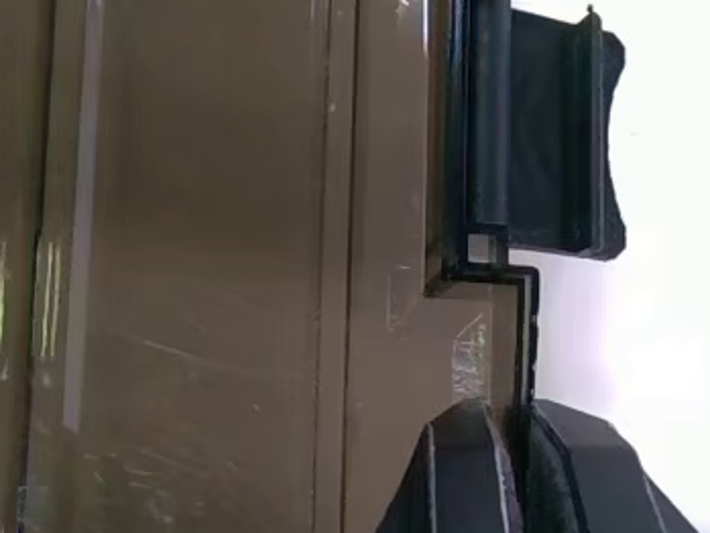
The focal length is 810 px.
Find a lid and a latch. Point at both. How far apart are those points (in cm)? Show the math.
Lid: at (141, 369), depth ≈ 10.9 cm
Latch: at (550, 129), depth ≈ 10.5 cm
Difference in the image plane ≈ 6.3 cm
Depth difference = 10.9 − 10.5 = 0.4 cm
Distance = √(difference in the image plane² + depth difference²) = √(6.3² + 0.4²) = 6.3 cm
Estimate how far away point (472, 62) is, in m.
0.102
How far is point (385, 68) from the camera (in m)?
0.121
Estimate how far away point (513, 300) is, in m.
0.110
